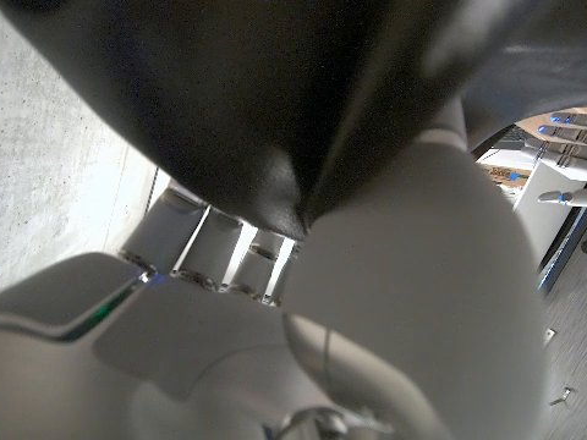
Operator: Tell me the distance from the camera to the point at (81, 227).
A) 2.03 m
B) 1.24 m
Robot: B)
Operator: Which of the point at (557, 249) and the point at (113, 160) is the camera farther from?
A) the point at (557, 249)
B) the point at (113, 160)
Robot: A)
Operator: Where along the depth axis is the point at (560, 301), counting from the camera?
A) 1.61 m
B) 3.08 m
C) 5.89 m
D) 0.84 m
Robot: A)
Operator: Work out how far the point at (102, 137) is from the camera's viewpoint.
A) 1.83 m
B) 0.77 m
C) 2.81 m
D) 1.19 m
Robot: D)
